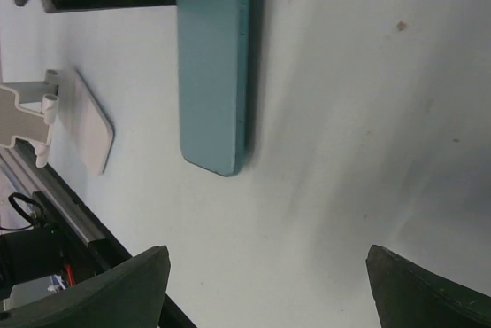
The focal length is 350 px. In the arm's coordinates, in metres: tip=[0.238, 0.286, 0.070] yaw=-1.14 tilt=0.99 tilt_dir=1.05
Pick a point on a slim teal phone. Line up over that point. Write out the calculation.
Slim teal phone: at (211, 25)
Where the gripper would land: (332, 235)
Offset right in the picture ≈ -0.068 m
Offset up in the picture ≈ 0.119 m
Picture right, in the arm's axes = (cos(yaw), sin(yaw)) = (cos(-1.14), sin(-1.14)) = (0.418, -0.909)
Picture up, in the arm's axes = (-sin(yaw), cos(yaw)) = (0.909, 0.418)
Move = offset right × picture right + offset up × picture up = -0.068 × (0.418, -0.909) + 0.119 × (0.909, 0.418) = (0.080, 0.112) m
Target = tip + move = (0.238, 0.286) + (0.080, 0.112) = (0.318, 0.398) m
Distance to move = √(0.080² + 0.112²) = 0.138 m
Lined up already (within 0.02 m)? 0.138 ≥ 0.02, so no
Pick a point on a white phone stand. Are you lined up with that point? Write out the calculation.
White phone stand: at (82, 119)
Where the gripper would land: (332, 235)
Offset right in the picture ≈ -0.286 m
Offset up in the picture ≈ 0.087 m
Picture right, in the arm's axes = (cos(yaw), sin(yaw)) = (cos(-1.14), sin(-1.14)) = (0.418, -0.909)
Picture up, in the arm's axes = (-sin(yaw), cos(yaw)) = (0.909, 0.418)
Move = offset right × picture right + offset up × picture up = -0.286 × (0.418, -0.909) + 0.087 × (0.909, 0.418) = (-0.040, 0.296) m
Target = tip + move = (0.238, 0.286) + (-0.040, 0.296) = (0.198, 0.582) m
Distance to move = √((-0.040)² + 0.296²) = 0.299 m
Lined up (within 0.02 m)? 0.299 ≥ 0.02, so no
